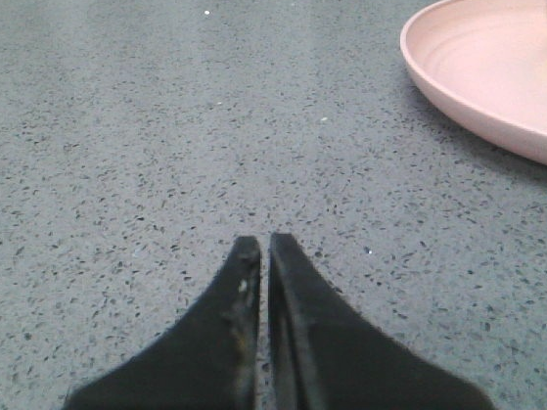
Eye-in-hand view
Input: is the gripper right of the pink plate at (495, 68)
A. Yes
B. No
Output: B.
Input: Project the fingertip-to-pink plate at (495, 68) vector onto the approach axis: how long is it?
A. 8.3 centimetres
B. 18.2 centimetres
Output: B.
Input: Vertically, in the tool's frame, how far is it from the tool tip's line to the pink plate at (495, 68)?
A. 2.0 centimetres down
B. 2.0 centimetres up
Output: B.
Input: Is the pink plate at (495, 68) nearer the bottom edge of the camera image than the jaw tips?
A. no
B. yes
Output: A.
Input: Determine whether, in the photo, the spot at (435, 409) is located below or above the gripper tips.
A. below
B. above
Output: A.
